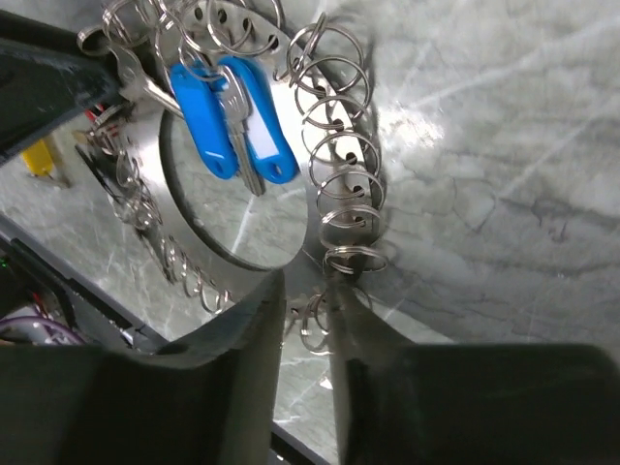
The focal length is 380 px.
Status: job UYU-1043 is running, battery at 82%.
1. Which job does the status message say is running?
The running job is UYU-1043.
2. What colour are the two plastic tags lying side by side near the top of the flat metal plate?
The two tags are blue.
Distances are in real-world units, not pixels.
3. How much is the distance from pixel (x=368, y=270) to pixel (x=487, y=174)?
approx 6 centimetres
4. What's the straight distance from the yellow key near (x=39, y=155) over to pixel (x=594, y=245)?
roughly 32 centimetres
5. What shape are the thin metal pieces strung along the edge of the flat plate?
Round loops
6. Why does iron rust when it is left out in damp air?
Iron rusts because it reacts with oxygen and water to form iron oxides.
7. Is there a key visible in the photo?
Yes, there is
8. Is pixel (x=106, y=296) nearer the camera than the yellow key near (x=39, y=155) is?
No
